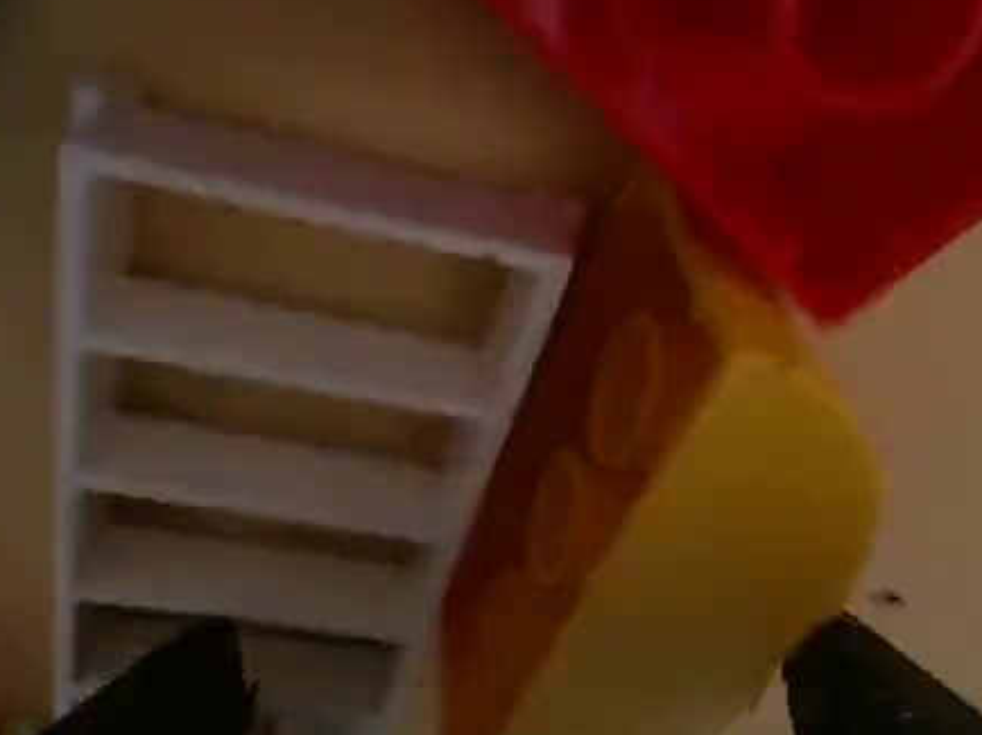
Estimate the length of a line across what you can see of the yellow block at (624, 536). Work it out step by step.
Physical size ≈ 3.3 cm
Endpoints: (487, 484), (830, 615)
Size in the image = √((830 - 487)² + (615 - 484)²) = 367 px
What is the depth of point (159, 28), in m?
0.070
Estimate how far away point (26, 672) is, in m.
0.119
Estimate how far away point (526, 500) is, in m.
0.078
